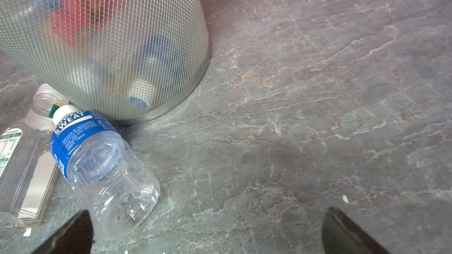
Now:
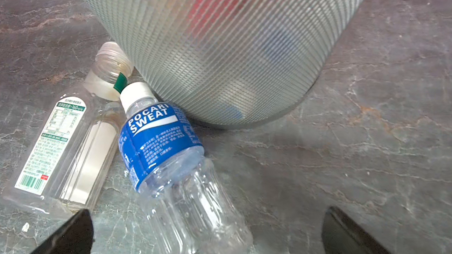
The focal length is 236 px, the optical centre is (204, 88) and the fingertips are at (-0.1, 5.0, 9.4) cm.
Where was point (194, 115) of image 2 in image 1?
[114, 116]
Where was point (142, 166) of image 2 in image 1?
[64, 154]
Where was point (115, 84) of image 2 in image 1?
[50, 113]
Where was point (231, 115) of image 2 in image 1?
[139, 106]
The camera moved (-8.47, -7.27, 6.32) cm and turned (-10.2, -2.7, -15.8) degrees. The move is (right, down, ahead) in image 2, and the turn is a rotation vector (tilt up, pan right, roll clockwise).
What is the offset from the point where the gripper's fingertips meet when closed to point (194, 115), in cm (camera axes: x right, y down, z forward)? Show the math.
Match in image 1: (114, 116)
Lens distortion: small
With the camera's turn undone = (114, 116) rotated by (10.2, 2.7, 15.8) degrees = (128, 51)
Parallax in x = 128 - 194 = -66 px
Pixels from centre = 128 - 204 = -76 px
Depth = (focal length * move right - pixels from centre * move ahead) / parallax = (236 * (-8.47) - (-76) * 6.32) / (-66) = (-1998.92 - (-480.32)) / (-66) = -1518.6 / (-66) = 23.0 cm
Right of the camera ~ -0.9 cm
Down from the camera ~ 2.5 cm
From the fingertips = (right, down, depth) - fingertips = (-0.9, 2.5, 23.0) - (-0.1, 5.0, 9.4) = (-0.8, -2.5, 13.6) cm
Between the fingers? no
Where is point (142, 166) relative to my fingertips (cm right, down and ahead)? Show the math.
Match in image 1: (64, 154)
Lens distortion: small
With the camera's turn undone = (64, 154) rotated by (10.2, 2.7, 15.8) degrees = (75, 73)
Parallax in y = 73 - 166 = -93 px
Pixels from centre = 73 - 88 = -15 px
Depth = (focal length * move down - pixels from centre * move ahead) / parallax = (236 * (-7.27) - (-15) * 6.32) / (-93) = (-1715.72 - (-94.8)) / (-93) = -1620.92 / (-93) = 17.4 cm
Right of the camera ~ -4.6 cm
Down from the camera ~ 5.4 cm
From the fingertips = (right, down, depth) - fingertips = (-4.6, 5.4, 17.4) - (-0.1, 5.0, 9.4) = (-4.5, 0.4, 8.0) cm
Between the fingers? no
